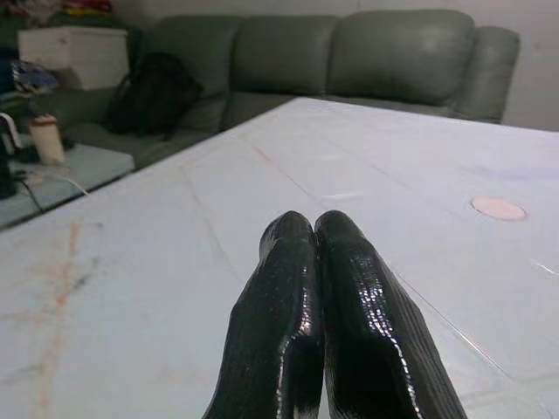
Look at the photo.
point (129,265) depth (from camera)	0.27 metres.
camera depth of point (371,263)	0.07 metres.
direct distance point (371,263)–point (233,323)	0.03 metres.
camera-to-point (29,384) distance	0.19 metres.
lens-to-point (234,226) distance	0.33 metres.
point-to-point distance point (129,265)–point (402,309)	0.25 metres.
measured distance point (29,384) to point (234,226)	0.18 metres.
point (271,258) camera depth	0.07 metres.
